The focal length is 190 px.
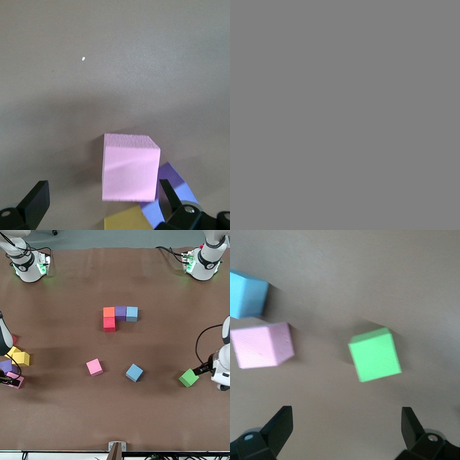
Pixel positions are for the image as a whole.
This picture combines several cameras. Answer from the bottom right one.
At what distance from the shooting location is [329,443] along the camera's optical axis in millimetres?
384

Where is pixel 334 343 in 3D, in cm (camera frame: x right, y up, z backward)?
(-1.8, 0.4, -33.1)

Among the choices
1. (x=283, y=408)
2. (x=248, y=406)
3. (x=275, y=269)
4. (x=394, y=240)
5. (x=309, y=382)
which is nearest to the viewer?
(x=283, y=408)

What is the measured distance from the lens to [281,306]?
1.079 ft

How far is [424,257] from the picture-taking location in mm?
278

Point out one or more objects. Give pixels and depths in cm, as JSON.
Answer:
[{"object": "green block", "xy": [374, 353], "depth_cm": 26.1}, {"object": "pink block", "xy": [261, 345], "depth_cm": 28.4}, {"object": "light blue block", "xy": [234, 290], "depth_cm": 27.2}]

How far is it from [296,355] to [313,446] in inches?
7.86

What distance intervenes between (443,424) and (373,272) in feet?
1.01

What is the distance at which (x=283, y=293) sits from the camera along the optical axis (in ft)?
1.06

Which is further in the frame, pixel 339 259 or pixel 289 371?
pixel 289 371

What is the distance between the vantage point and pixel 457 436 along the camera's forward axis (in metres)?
0.34

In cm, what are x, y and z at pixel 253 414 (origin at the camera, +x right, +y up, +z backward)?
(-18.7, -14.3, -39.1)

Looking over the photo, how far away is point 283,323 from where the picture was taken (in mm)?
322

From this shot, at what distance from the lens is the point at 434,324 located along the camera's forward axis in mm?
299

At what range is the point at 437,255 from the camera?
275 millimetres

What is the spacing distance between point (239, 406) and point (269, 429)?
327 millimetres

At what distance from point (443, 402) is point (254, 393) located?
36.5 cm

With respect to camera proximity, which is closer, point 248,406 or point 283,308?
point 283,308
